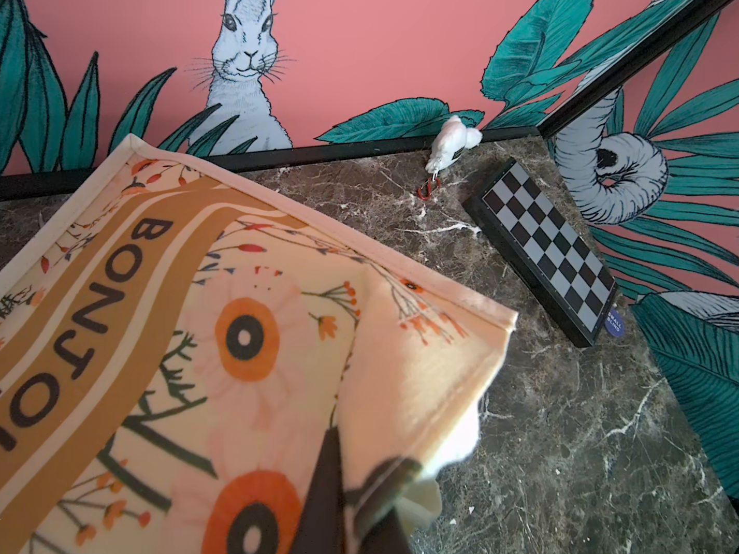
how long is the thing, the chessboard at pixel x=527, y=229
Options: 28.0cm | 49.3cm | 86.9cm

28.0cm

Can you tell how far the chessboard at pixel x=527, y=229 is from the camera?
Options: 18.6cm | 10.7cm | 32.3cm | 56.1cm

56.1cm

